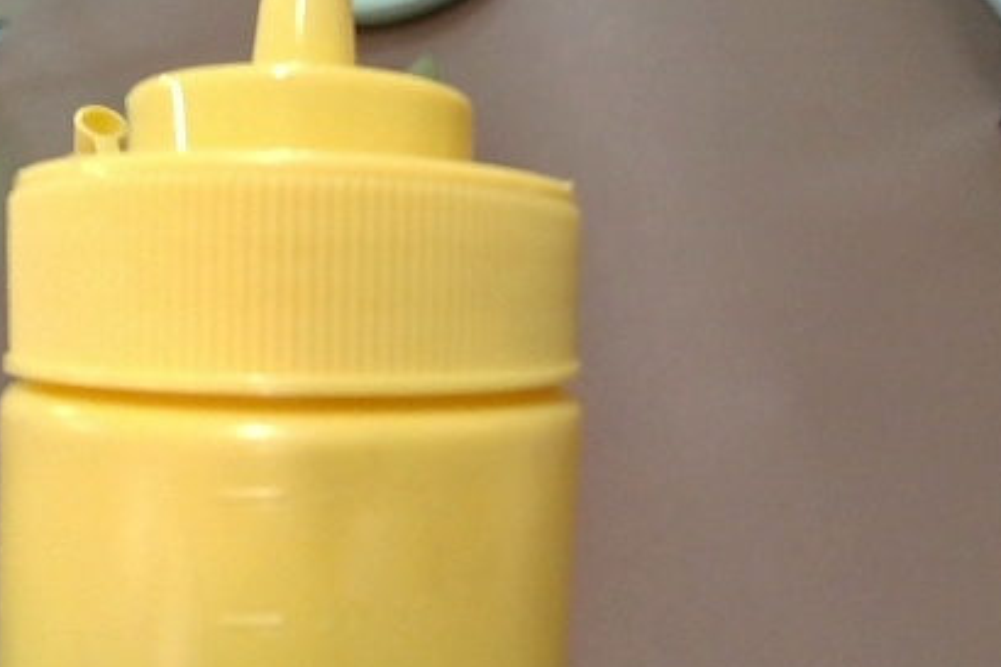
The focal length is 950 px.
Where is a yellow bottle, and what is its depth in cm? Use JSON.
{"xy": [291, 421], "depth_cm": 8.1}
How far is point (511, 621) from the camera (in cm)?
9.1
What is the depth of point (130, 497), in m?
0.084
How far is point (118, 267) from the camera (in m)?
0.084
